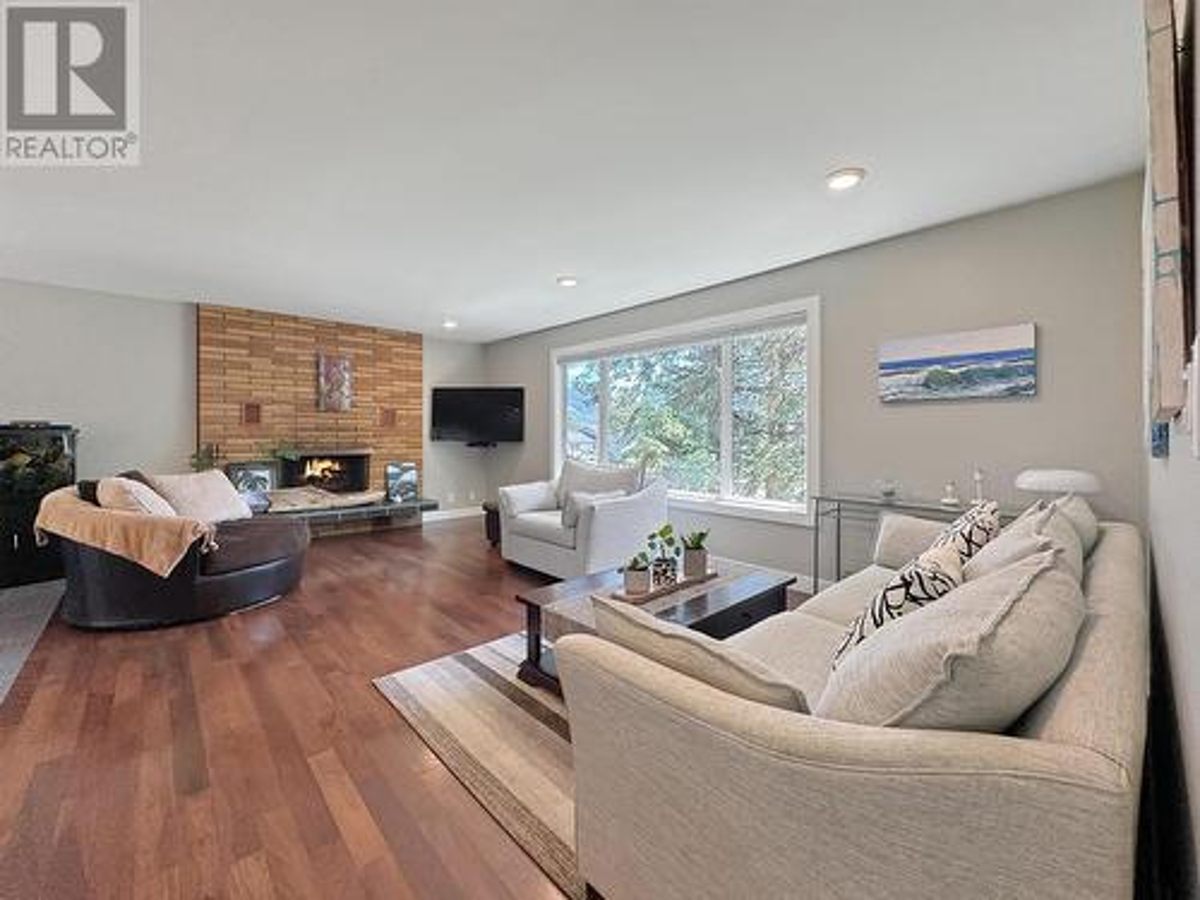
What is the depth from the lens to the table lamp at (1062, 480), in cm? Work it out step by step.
Edge pixels: (1014, 481), (1099, 482)
Real span parallel to the image plane ≈ 37.8 cm
Apparent span = sqrt((1099 - 1014)^2 + (482 - 481)^2) = 85 px
Focal length ≈ 510 px
Distance = focal length * real span / apparent span = 510 * 37.8 / 85 = 226.8 cm
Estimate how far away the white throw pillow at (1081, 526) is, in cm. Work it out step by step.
Edge pixels: (1057, 498), (1090, 554)
Real span parallel to the image plane ≈ 22.5 cm
Apparent span = sqrt((1090 - 1057)^2 + (554 - 498)^2) = 65 px
Distance = focal length * real span / apparent span = 510 * 22.5 / 65 = 176.5 cm
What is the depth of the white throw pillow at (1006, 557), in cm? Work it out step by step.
Edge pixels: (964, 576), (1051, 540)
Real span parallel to the image plane ≈ 23.7 cm
Apparent span = sqrt((1051 - 964)^2 + (576 - 540)^2) = 94 px
Distance = focal length * real span / apparent span = 510 * 23.7 / 94 = 128.6 cm
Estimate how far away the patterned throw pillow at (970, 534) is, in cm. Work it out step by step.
Edge pixels: (940, 547), (992, 500)
Real span parallel to the image plane ≈ 22.6 cm
Apparent span = sqrt((992 - 940)^2 + (547 - 500)^2) = 70 px
Distance = focal length * real span / apparent span = 510 * 22.6 / 70 = 164.7 cm
